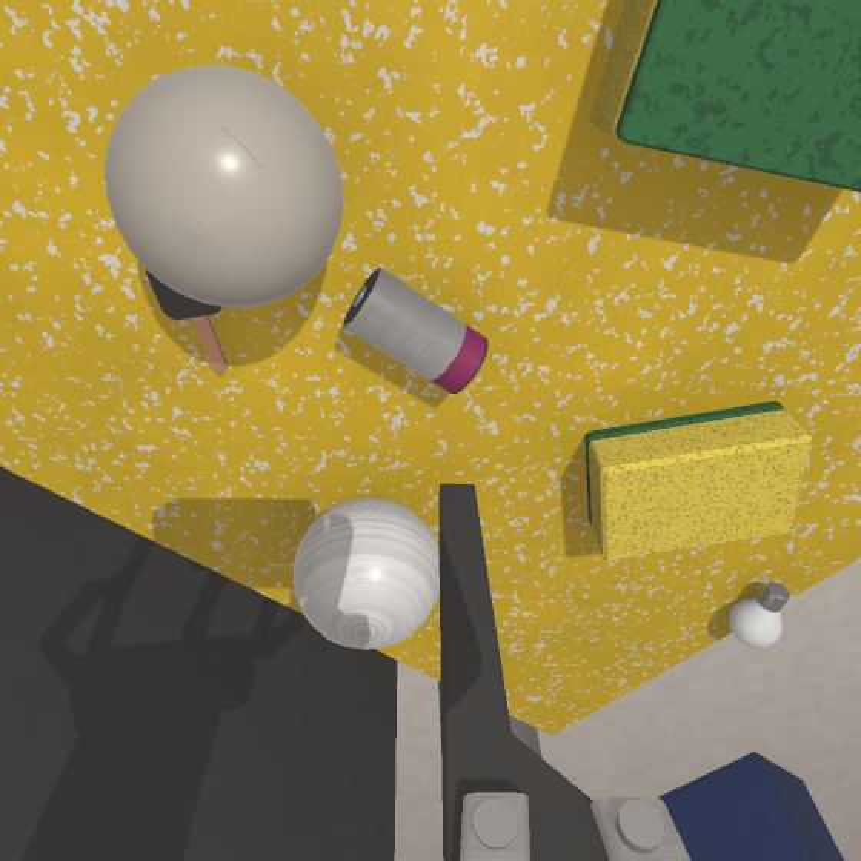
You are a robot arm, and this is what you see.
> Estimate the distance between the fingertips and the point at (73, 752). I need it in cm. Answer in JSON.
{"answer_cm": 38.4}
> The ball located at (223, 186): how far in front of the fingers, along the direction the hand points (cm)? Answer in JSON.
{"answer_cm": 7.7}
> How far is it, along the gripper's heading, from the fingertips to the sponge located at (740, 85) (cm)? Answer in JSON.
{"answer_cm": 11.1}
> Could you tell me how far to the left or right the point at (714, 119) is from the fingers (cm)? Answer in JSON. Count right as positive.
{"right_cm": 12.9}
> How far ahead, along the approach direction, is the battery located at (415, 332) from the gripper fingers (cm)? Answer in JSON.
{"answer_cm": 11.5}
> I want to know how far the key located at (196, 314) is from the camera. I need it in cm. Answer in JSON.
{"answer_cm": 23.5}
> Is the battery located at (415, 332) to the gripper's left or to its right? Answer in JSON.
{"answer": "right"}
